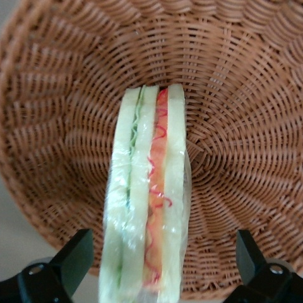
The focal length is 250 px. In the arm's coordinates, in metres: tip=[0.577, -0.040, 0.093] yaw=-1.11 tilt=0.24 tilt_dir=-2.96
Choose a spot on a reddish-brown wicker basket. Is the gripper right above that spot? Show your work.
Reddish-brown wicker basket: at (284, 126)
Going straight down, the gripper lands at: (166, 233)
Offset right in the picture: about 0.094 m
Offset up in the picture: about 0.053 m
Picture right, in the arm's axes = (cos(yaw), sin(yaw)) = (cos(-1.11), sin(-1.11)) = (0.445, -0.896)
Picture up, in the arm's axes = (-sin(yaw), cos(yaw)) = (0.896, 0.445)
Move = offset right * picture right + offset up * picture up = 0.094 * (0.445, -0.896) + 0.053 * (0.896, 0.445) = (0.089, -0.061) m
Goal = tip + move = (0.577, -0.040) + (0.089, -0.061) = (0.666, -0.101) m
Distance to move = sqrt(0.089^2 + (-0.061)^2) = 0.108 m
Lined up (within 0.02 m)? 0.108 >= 0.02, so no
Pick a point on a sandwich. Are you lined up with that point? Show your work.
Sandwich: at (149, 208)
Going straight down, the gripper lands at: (166, 233)
Offset right in the picture: about -0.007 m
Offset up in the picture: about 0.028 m
Picture right, in the arm's axes = (cos(yaw), sin(yaw)) = (cos(-1.11), sin(-1.11)) = (0.445, -0.896)
Picture up, in the arm's axes = (-sin(yaw), cos(yaw)) = (0.896, 0.445)
Move = offset right * picture right + offset up * picture up = -0.007 * (0.445, -0.896) + 0.028 * (0.896, 0.445) = (0.022, 0.019) m
Goal = tip + move = (0.577, -0.040) + (0.022, 0.019) = (0.599, -0.021) m
Distance to move = sqrt(0.022^2 + 0.019^2) = 0.029 m
Lined up (within 0.02 m)? 0.029 >= 0.02, so no
